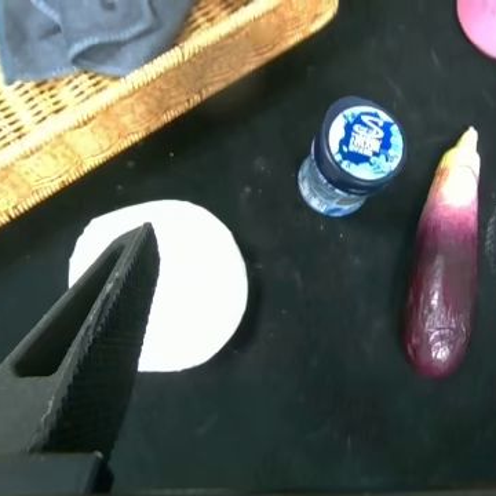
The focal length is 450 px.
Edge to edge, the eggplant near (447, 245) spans 0.04 m.
